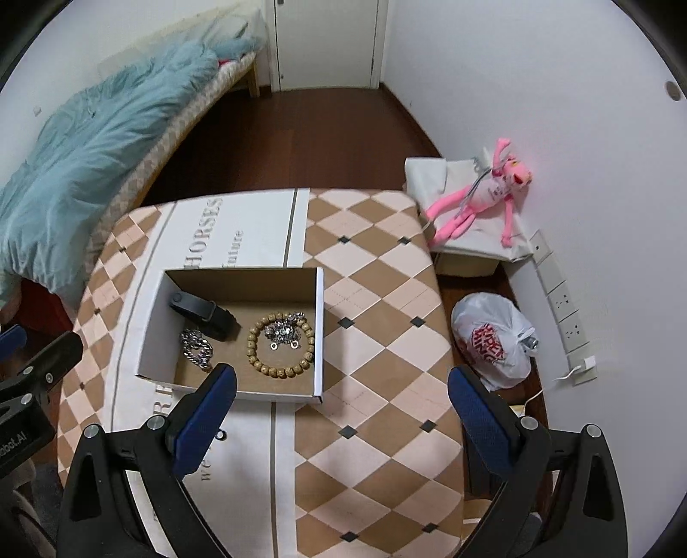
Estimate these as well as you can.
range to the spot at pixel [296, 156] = 119 centimetres
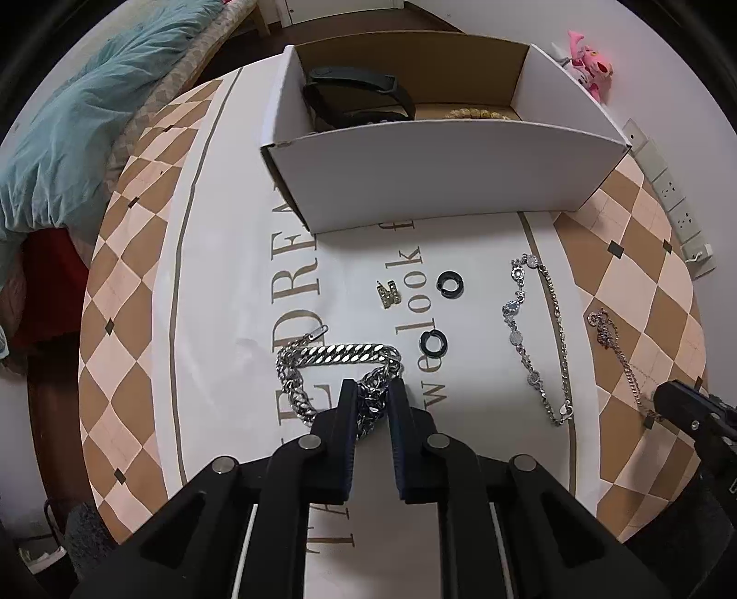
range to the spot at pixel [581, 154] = 9 centimetres
